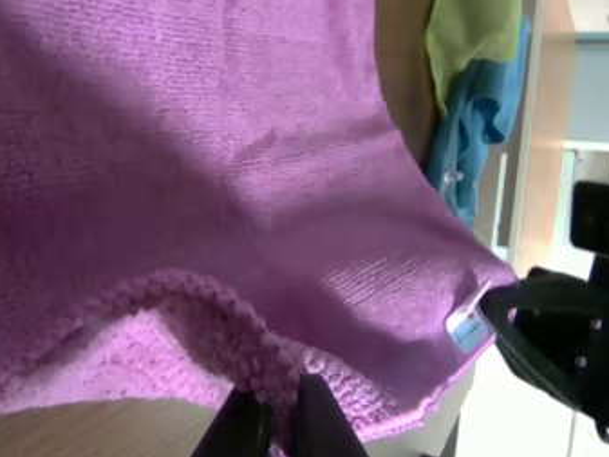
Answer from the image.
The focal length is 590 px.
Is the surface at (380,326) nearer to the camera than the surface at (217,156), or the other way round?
the surface at (217,156)
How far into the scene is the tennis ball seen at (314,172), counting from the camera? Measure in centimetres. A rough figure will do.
tennis ball not found
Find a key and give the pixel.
not in the image
